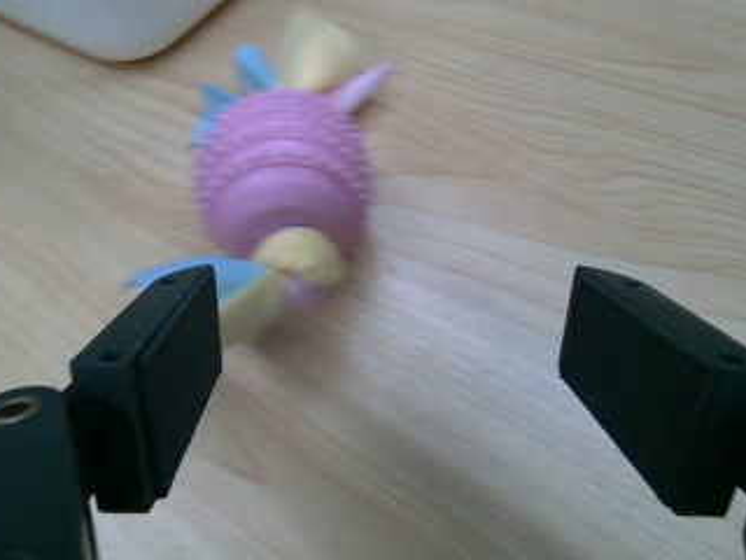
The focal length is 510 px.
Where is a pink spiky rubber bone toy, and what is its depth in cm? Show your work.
Location: (283, 180)
Edges: (199, 154), (364, 214)
Apparent size = √((364 - 199)² + (214 - 154)²) = 176 px
Real size ≈ 5.1 cm
Distance from the camera = focal length · real size / apparent size = 510 · 5.1 / 176 = 14.8 cm
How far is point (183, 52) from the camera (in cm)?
24.4
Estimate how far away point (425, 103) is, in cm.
21.5
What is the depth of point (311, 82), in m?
0.191
